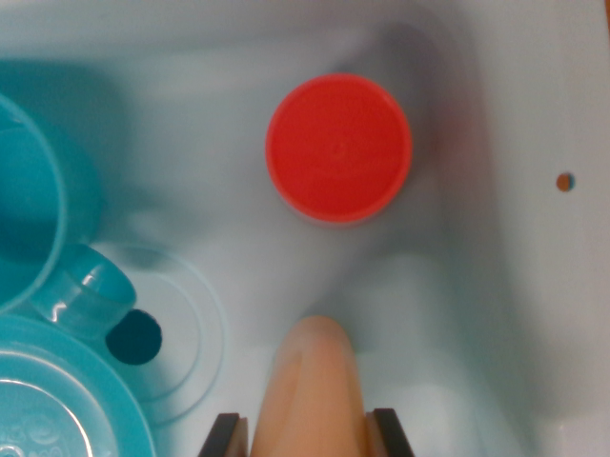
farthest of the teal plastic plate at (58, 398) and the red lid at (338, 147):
teal plastic plate
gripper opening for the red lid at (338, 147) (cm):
3.0
